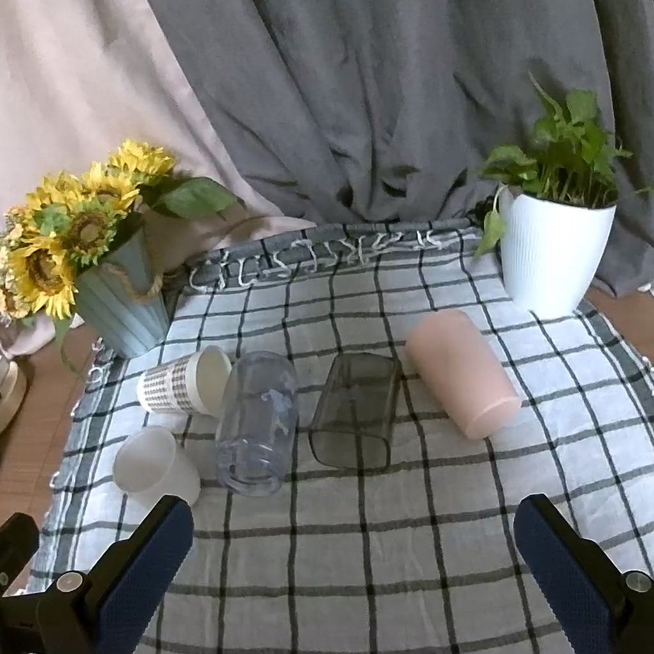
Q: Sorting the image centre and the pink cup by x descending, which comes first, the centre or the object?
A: the object
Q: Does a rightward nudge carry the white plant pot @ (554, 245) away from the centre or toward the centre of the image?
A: away from the centre
